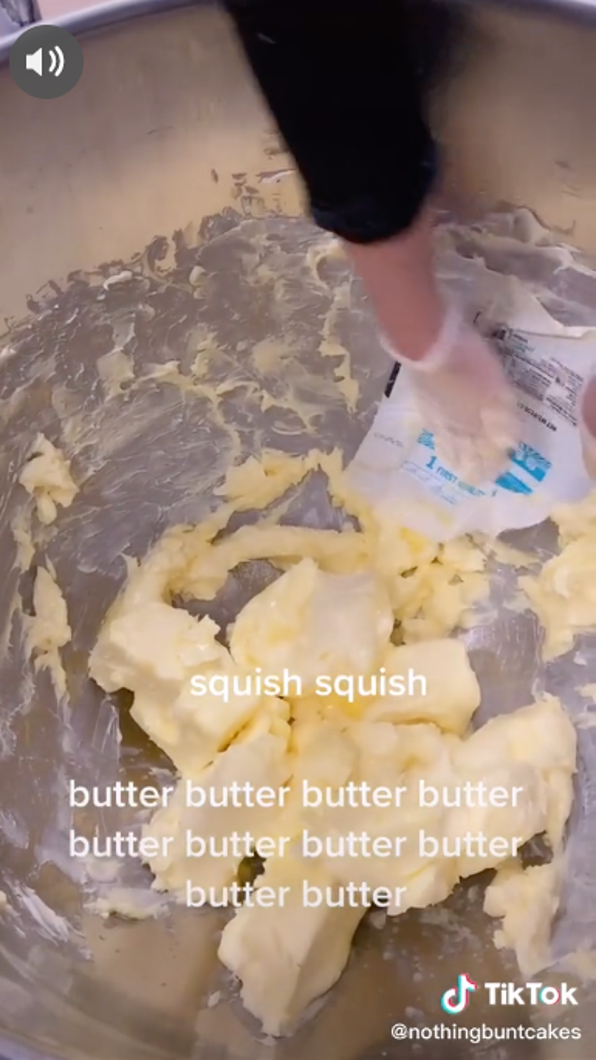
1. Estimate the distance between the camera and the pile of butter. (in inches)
Around 42.9 in.
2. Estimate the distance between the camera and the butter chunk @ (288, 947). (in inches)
Around 39.1 in.
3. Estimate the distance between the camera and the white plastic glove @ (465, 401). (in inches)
Around 42.2 in.
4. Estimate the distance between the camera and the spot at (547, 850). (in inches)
Around 42.3 in.
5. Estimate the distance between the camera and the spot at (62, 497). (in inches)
Around 44.6 in.
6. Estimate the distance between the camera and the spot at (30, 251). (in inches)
Around 41.2 in.
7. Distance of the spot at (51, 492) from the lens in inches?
Around 44.2 in.
